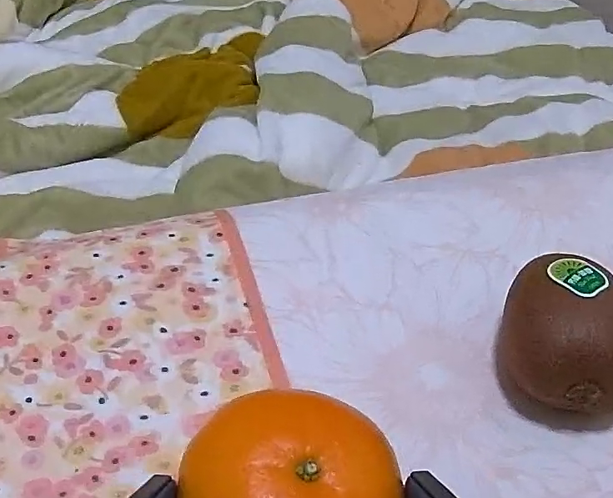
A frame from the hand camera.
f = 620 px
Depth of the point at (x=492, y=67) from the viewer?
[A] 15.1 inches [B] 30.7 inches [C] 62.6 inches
[B]
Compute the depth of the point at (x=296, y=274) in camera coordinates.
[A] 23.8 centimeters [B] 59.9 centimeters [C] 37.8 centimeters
[A]
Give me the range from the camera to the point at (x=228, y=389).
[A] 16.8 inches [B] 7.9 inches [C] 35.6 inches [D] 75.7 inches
[B]
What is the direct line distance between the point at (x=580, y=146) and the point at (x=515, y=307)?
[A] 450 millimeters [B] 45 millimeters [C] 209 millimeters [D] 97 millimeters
[A]
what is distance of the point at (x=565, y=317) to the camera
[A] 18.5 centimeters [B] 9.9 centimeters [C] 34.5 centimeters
[A]
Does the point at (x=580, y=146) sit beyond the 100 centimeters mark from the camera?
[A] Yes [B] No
[B]
